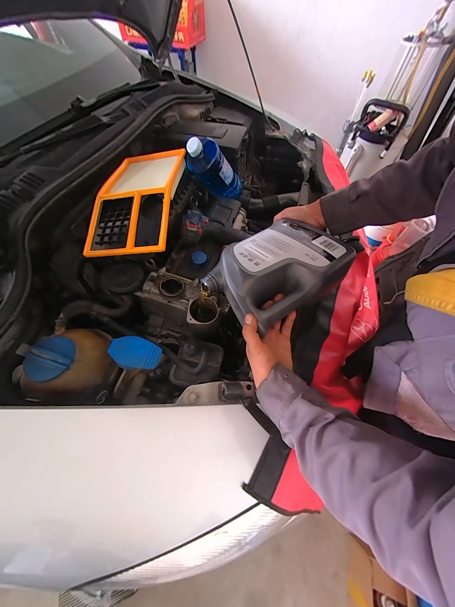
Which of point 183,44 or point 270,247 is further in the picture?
point 183,44

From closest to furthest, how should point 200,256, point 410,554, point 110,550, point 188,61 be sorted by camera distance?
point 410,554, point 110,550, point 200,256, point 188,61

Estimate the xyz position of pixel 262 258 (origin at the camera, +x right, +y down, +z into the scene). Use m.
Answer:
(0.069, -0.089, 0.401)

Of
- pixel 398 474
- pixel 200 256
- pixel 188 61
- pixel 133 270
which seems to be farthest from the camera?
pixel 188 61

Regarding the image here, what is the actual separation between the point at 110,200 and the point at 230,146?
0.53m

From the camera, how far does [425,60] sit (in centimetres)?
117.1

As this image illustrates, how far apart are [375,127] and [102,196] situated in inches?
69.31

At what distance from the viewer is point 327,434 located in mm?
247

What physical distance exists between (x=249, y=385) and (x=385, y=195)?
0.42 meters

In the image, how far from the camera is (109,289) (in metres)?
0.46

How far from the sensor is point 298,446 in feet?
0.85

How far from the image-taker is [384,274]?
4.361ft

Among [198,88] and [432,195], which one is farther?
[198,88]

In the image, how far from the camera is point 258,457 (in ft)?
1.01

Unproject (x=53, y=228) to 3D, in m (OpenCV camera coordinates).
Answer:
(-0.470, -0.202, 0.546)

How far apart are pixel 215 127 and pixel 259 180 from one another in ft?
1.09

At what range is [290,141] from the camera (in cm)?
90.8

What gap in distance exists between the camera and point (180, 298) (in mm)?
473

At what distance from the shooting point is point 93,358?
374 mm

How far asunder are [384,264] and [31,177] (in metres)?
1.76

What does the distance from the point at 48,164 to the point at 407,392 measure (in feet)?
3.04

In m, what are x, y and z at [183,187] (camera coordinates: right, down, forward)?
(-0.137, -0.358, 0.627)

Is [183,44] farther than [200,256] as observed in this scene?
Yes
